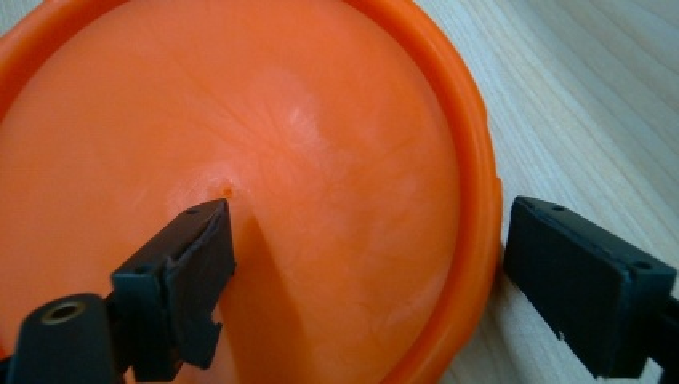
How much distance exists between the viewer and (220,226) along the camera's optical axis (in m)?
0.080

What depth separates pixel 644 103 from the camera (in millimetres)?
114

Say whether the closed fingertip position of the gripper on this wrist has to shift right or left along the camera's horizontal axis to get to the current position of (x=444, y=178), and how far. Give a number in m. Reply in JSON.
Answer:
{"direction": "right", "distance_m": 0.019}

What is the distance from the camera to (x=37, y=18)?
117 millimetres

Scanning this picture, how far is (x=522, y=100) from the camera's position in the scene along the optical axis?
116mm

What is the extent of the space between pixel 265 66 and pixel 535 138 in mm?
89

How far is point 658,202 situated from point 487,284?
0.069m

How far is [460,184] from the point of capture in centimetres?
9.1

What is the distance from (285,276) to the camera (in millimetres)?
89

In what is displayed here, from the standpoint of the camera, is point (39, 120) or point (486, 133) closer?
point (486, 133)

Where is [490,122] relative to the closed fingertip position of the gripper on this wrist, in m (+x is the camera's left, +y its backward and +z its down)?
(-0.041, -0.002, -0.029)

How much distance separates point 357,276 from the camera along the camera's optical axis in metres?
0.087

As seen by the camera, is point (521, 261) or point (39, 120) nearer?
point (521, 261)

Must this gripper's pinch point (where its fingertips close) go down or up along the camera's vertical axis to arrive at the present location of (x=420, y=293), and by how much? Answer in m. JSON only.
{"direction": "down", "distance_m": 0.018}

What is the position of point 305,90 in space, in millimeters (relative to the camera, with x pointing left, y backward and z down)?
(10, -103, -30)

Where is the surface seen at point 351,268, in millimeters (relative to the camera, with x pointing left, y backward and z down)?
(-3, -88, 19)

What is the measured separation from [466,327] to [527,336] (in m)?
0.030

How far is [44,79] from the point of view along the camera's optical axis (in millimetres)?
117

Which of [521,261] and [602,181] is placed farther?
[602,181]

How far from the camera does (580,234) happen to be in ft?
0.216

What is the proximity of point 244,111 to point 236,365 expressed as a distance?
0.226ft

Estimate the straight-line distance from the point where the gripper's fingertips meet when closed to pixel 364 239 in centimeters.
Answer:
2.4

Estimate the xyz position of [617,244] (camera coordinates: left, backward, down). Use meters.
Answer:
(-0.050, -0.062, 0.009)

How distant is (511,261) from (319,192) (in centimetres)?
5.1

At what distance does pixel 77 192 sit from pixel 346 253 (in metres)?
0.081
